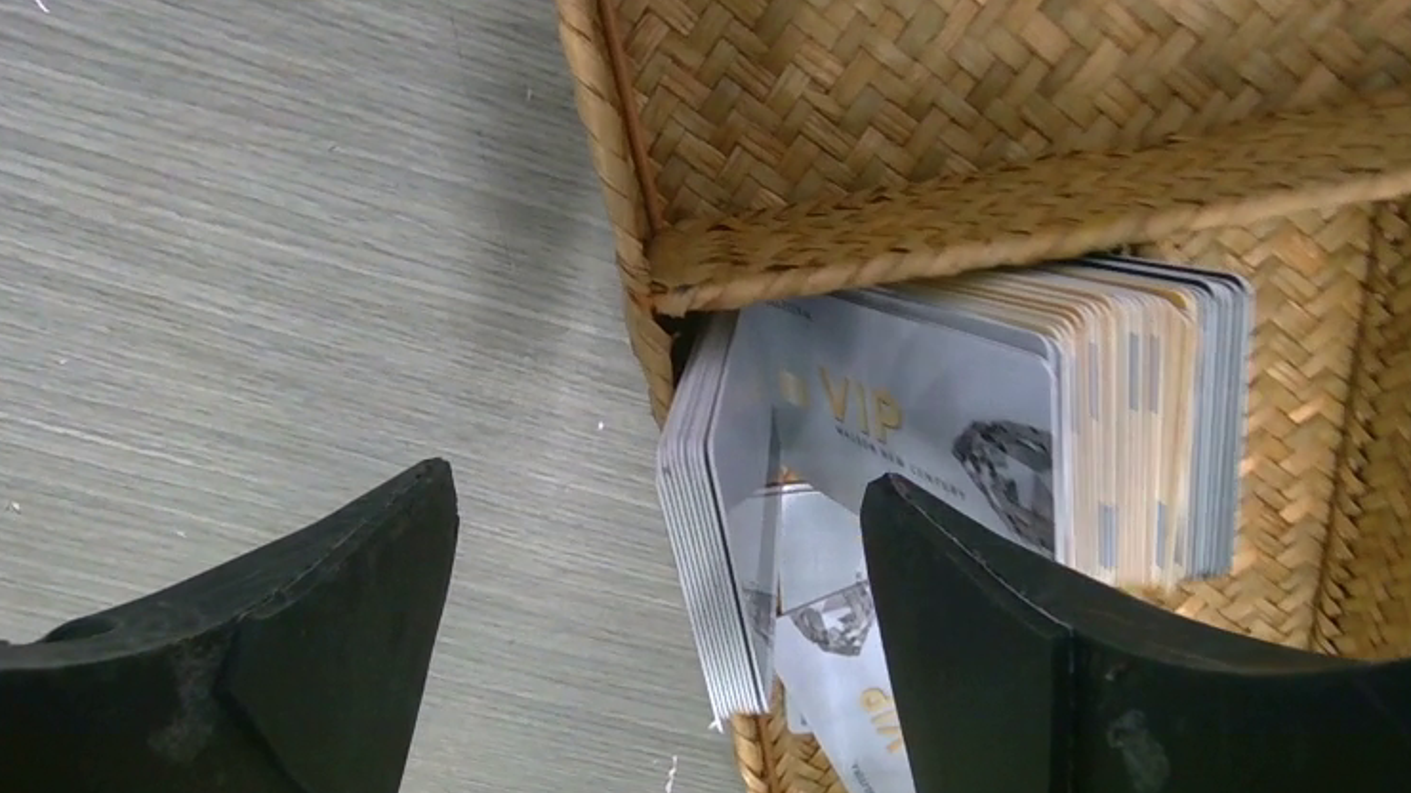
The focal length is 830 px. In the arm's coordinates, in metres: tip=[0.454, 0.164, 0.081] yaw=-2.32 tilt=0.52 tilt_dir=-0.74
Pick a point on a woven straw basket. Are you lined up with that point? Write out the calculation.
Woven straw basket: pixel (908, 101)
Where the gripper would land: (657, 479)
Gap right in the image ≈ 0.055 m
Gap up in the image ≈ 0.063 m
Image right, in the arm's axes = (cos(yaw), sin(yaw)) = (cos(-2.32), sin(-2.32)) = (-0.681, -0.732)
Image up, in the arm's axes = (-sin(yaw), cos(yaw)) = (0.732, -0.681)
Move = gap right × image right + gap up × image up = 0.055 × (-0.681, -0.732) + 0.063 × (0.732, -0.681) = (0.009, -0.083) m
Goal = tip + move = (0.454, 0.164) + (0.009, -0.083) = (0.463, 0.081) m
Distance to move = √(0.009² + (-0.083)²) = 0.083 m
Lined up (within 0.02 m)? 0.083 ≥ 0.02, so no
